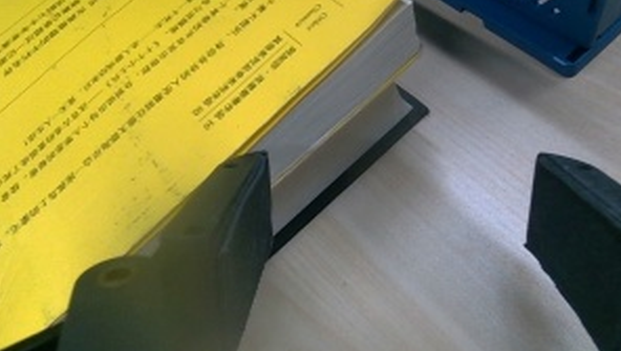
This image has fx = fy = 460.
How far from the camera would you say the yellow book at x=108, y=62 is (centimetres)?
about 13.7 centimetres
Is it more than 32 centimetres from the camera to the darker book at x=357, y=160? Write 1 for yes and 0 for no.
0
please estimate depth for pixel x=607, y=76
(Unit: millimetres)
about 139 millimetres
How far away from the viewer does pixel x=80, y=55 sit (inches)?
about 5.6 inches
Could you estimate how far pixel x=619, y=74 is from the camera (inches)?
about 5.4 inches
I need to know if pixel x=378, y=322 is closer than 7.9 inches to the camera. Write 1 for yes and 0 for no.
1
